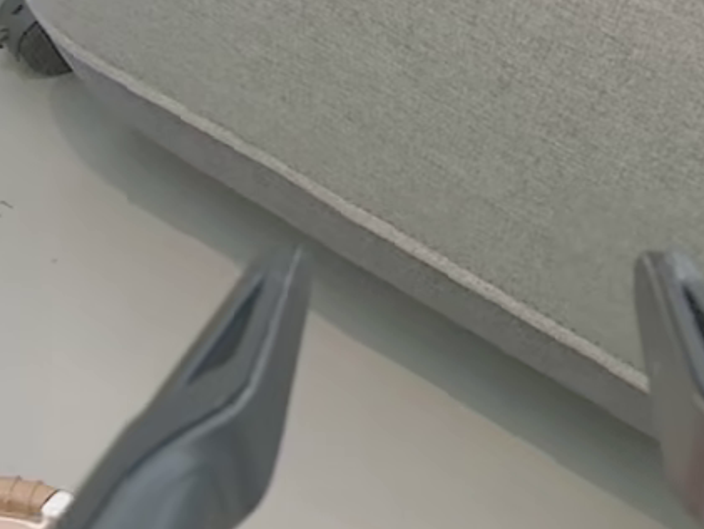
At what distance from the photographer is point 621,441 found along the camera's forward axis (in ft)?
1.575

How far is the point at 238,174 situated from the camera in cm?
45.6

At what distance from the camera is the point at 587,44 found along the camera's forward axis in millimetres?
278

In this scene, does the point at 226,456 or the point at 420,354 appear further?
the point at 420,354

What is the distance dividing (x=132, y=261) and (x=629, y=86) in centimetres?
33.2

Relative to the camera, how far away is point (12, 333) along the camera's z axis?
0.473 metres

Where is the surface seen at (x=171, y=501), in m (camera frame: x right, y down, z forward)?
(-0.016, 0.021, 0.075)

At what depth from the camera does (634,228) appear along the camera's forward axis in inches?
12.27

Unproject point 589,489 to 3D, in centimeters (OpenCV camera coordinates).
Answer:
(13.6, 12.9, 46.1)

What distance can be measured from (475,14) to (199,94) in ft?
0.554

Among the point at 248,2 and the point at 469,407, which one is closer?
the point at 248,2

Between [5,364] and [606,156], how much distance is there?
1.104 feet

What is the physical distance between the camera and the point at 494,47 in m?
0.298

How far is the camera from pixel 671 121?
27.8 cm

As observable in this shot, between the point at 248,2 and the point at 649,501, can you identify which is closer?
the point at 248,2

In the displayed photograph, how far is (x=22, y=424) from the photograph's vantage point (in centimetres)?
44.4

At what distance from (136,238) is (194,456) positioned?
0.459m

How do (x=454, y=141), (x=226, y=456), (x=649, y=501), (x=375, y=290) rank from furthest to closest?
1. (x=375, y=290)
2. (x=649, y=501)
3. (x=454, y=141)
4. (x=226, y=456)

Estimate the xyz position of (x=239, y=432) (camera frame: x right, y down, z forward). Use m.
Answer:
(-0.011, 0.017, 0.084)

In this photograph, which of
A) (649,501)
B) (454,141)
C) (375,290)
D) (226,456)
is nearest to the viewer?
(226,456)

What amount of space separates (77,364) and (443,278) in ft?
0.685

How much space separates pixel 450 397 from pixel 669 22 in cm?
27.8

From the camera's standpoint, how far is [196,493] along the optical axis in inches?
3.05
